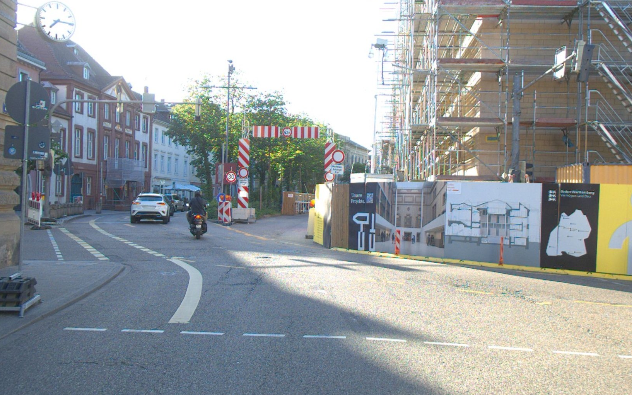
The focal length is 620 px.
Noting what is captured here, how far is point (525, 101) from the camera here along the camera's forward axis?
949 inches

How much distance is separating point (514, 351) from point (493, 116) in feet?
55.3

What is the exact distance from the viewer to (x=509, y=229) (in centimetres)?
1561

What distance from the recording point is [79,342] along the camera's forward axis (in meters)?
6.58

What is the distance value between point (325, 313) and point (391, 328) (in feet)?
3.87

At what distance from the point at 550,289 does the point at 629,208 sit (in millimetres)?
4145

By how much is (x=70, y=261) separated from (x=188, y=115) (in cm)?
3845

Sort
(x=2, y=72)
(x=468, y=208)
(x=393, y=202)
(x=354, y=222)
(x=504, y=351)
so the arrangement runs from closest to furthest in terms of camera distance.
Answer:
(x=504, y=351) → (x=2, y=72) → (x=468, y=208) → (x=393, y=202) → (x=354, y=222)

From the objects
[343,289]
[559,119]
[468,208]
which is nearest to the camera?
[343,289]

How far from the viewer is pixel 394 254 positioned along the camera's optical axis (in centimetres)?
1741

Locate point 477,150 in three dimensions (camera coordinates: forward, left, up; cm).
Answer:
(2509, -647, 180)

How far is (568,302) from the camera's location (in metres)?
9.95

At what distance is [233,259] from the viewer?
15725 mm

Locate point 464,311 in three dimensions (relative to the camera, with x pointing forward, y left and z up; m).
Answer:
(9.01, -2.15, -1.57)

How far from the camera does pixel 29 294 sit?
26.5ft

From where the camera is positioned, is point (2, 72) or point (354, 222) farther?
point (354, 222)

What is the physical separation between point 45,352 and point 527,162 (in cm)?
1928

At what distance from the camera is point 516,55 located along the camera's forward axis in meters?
24.1

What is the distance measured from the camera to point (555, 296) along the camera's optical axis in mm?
10793

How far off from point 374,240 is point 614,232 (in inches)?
259

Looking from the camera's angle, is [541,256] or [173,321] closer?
[173,321]

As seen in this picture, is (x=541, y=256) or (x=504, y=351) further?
(x=541, y=256)

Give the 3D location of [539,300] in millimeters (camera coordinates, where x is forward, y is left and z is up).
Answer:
(10279, -3680, -1622)
